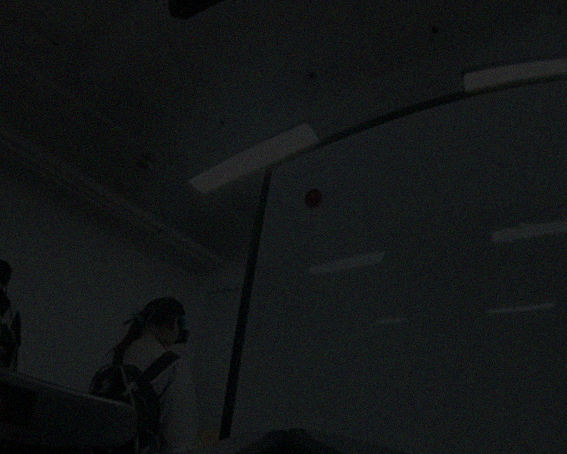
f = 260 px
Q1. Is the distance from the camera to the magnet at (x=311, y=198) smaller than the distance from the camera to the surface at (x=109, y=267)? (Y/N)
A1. Y.

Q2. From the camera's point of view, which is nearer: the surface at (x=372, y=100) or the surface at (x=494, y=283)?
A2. The surface at (x=494, y=283).

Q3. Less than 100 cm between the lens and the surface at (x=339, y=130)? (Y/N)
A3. N.

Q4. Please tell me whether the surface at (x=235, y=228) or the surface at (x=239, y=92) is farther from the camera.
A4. The surface at (x=235, y=228).

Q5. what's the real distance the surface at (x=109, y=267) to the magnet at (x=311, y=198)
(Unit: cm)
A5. 292 cm.

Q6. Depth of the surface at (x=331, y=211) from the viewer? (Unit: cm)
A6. 40 cm.

